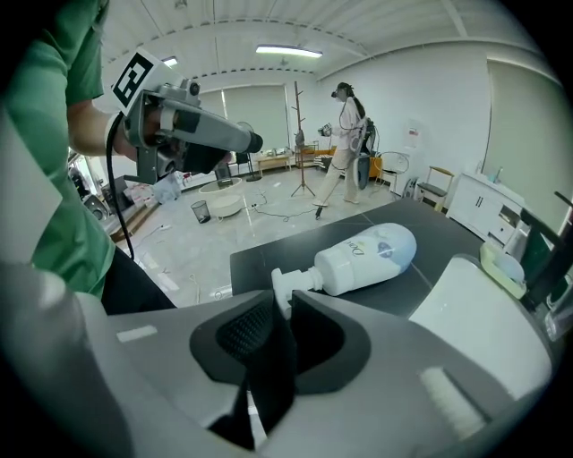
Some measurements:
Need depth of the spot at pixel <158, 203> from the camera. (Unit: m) 3.00 m
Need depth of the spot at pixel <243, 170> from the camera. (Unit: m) 3.72 m
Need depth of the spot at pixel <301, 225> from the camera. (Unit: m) 1.49 m
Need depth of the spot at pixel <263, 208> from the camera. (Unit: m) 1.92 m
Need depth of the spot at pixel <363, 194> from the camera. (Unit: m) 1.98 m
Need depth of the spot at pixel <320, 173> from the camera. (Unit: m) 3.14 m
